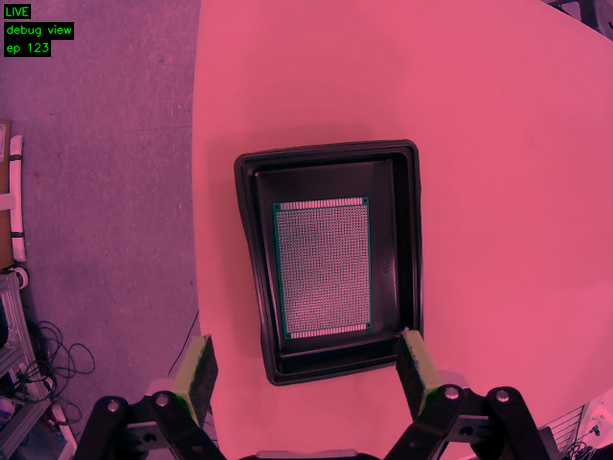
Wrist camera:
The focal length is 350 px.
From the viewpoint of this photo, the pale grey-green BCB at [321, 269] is 29 cm away.
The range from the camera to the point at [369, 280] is 30 cm.
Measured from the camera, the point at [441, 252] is 31 cm away.
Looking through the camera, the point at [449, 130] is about 29 cm away.
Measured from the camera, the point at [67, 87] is 95 cm away.
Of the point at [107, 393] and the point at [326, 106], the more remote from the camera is the point at [107, 393].
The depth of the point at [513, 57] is 28 cm.
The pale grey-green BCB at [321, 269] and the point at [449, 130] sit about 17 cm from each other.
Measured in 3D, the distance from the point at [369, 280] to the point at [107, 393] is 138 cm.
